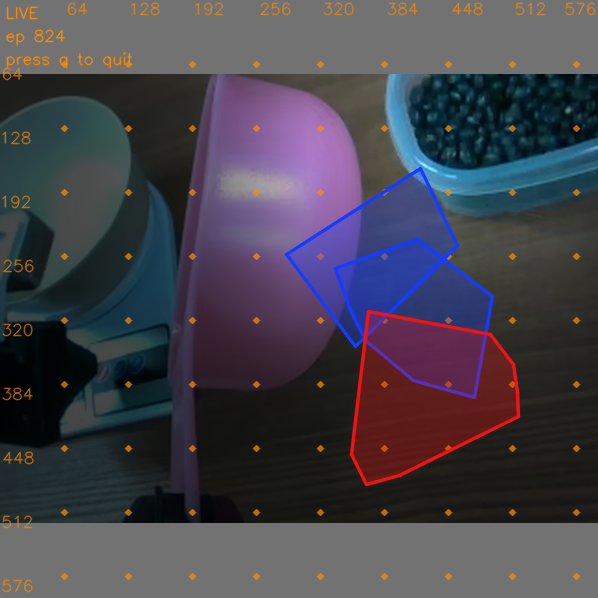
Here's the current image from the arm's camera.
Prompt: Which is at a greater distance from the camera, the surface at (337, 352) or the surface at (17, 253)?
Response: surface at (337, 352)

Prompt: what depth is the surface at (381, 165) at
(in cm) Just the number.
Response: 44.7

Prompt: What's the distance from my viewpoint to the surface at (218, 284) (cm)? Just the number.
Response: 10.0

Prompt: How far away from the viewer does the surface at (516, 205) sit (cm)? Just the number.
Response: 39.4

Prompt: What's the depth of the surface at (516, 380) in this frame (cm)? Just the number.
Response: 36.9

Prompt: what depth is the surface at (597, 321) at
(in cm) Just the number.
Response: 37.1

